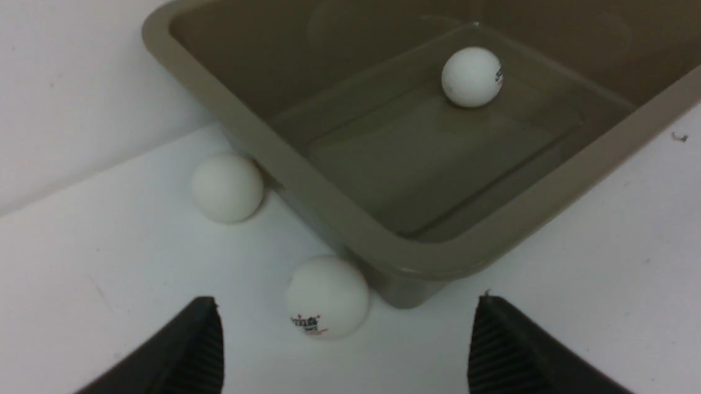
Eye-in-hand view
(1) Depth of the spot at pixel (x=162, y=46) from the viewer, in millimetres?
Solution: 286
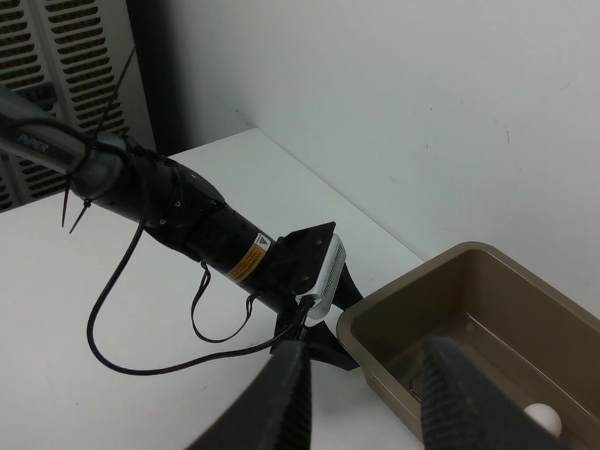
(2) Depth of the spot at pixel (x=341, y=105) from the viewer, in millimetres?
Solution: 797
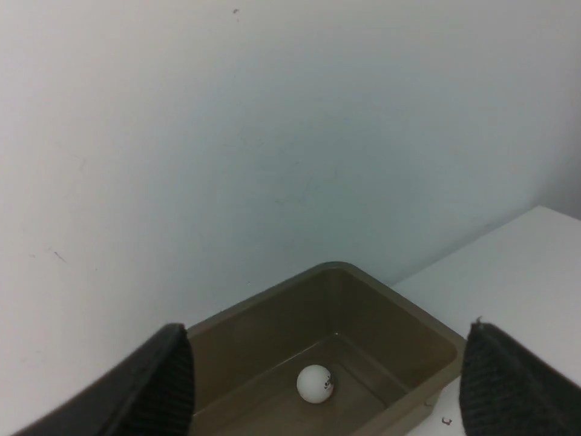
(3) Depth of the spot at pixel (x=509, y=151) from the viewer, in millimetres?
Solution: 816
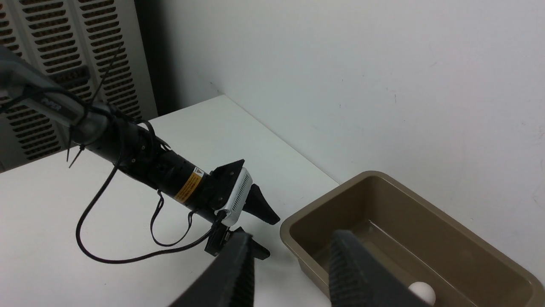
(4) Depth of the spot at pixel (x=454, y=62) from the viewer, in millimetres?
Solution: 499
